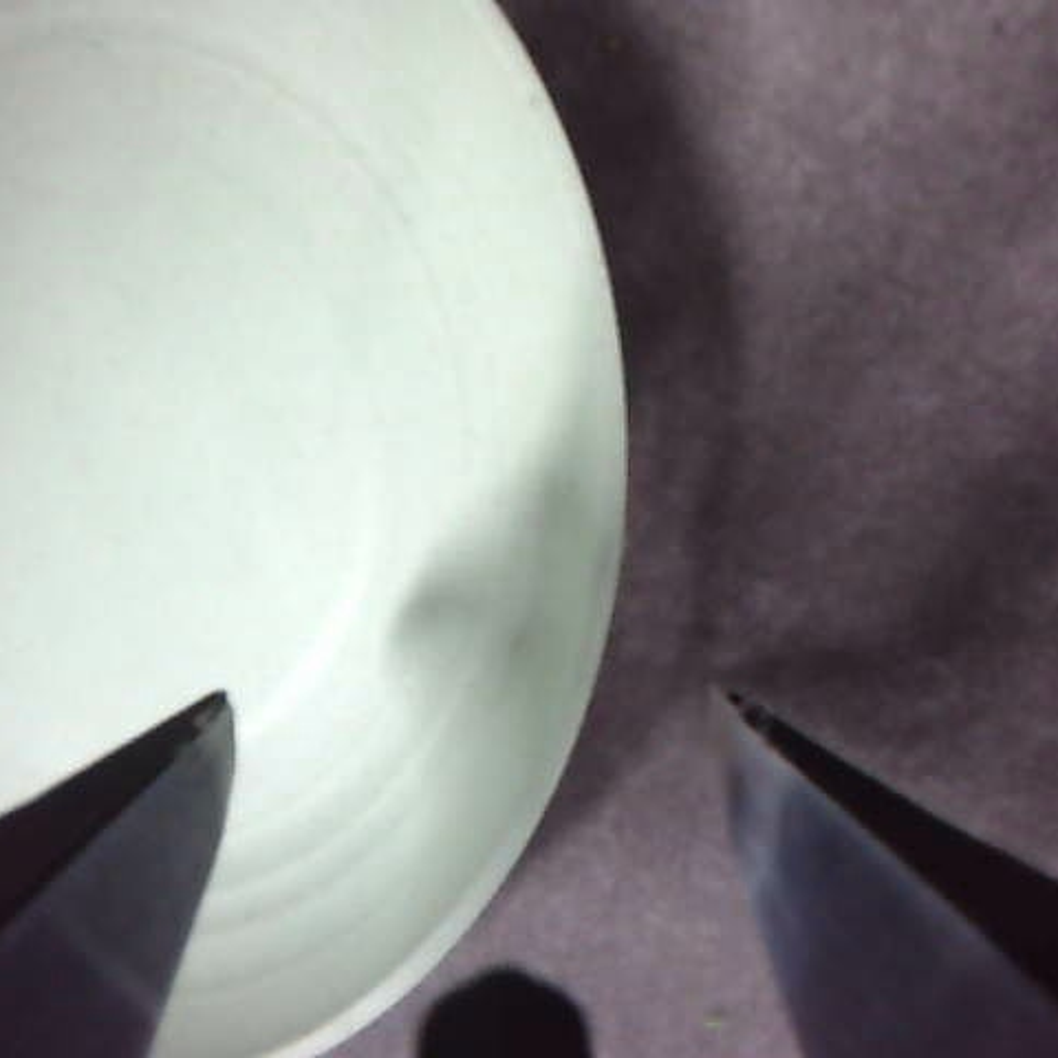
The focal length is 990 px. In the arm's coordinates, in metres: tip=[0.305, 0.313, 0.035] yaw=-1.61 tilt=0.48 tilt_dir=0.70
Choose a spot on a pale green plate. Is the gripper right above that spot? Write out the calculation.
Pale green plate: at (164, 483)
Spot straight below the gripper: (492, 716)
Gap right in the picture ~ -0.062 m
Gap up in the picture ~ 0.032 m
Picture right, in the arm's axes = (cos(yaw), sin(yaw)) = (cos(-1.61), sin(-1.61)) = (-0.039, -0.999)
Picture up, in the arm's axes = (-sin(yaw), cos(yaw)) = (0.999, -0.039)
Move = gap right * picture right + gap up * picture up = -0.062 * (-0.039, -0.999) + 0.032 * (0.999, -0.039) = (0.034, 0.061) m
New position = tip + move = (0.305, 0.313) + (0.034, 0.061) = (0.339, 0.374) m
Length of the move = sqrt(0.034**2 + 0.061**2) = 0.070 m
Lined up (within 0.02 m)? 0.070 >= 0.02, so no
